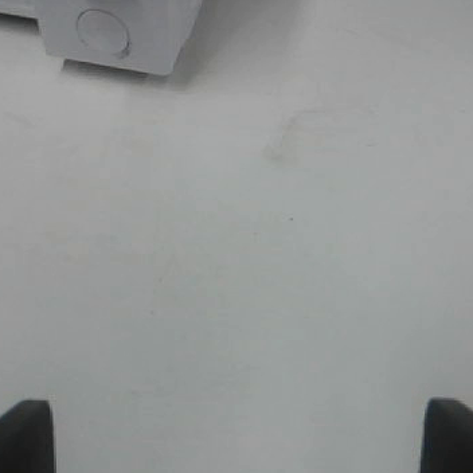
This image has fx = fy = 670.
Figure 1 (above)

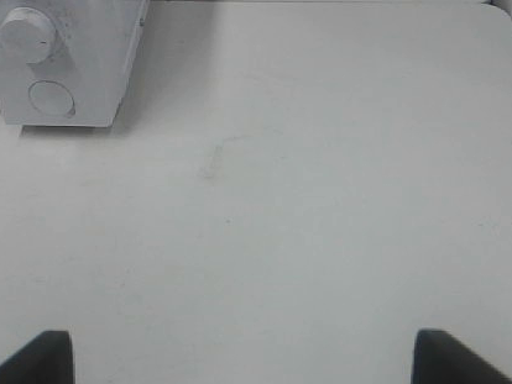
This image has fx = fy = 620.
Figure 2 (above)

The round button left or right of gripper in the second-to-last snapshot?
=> left
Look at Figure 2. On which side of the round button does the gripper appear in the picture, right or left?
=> right
